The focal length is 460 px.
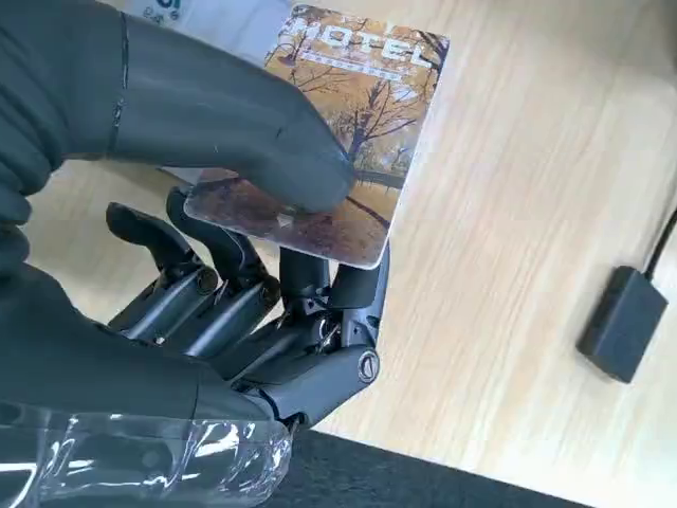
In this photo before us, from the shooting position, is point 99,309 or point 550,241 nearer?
point 99,309

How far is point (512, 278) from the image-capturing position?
28.3 cm

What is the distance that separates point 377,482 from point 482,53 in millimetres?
1165

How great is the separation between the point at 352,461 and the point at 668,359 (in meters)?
0.924

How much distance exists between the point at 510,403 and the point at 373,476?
100.5cm

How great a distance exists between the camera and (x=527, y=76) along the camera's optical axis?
27.1 centimetres

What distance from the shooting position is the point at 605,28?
0.977ft

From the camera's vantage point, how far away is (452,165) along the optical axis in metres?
0.254

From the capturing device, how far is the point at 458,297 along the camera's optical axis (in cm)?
26.5

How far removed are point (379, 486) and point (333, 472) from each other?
0.148m

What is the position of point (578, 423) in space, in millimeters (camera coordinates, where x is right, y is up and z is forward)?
(173, -123, 326)

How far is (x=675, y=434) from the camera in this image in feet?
1.246

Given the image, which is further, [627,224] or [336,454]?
[336,454]

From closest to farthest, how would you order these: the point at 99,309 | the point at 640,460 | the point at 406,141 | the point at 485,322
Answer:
the point at 406,141 < the point at 99,309 < the point at 485,322 < the point at 640,460

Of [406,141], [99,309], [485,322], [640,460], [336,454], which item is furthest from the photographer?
[336,454]

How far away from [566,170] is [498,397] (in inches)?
5.97

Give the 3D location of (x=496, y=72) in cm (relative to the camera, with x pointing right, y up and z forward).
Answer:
(9.0, 10.4, 26.1)

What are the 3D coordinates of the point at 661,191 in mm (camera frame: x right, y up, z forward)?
(243, 47, 340)

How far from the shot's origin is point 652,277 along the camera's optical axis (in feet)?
1.089

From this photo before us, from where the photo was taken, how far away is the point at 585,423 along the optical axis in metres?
0.330

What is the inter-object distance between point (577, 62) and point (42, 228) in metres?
0.310

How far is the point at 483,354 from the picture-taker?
0.279 m

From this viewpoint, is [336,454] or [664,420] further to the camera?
[336,454]
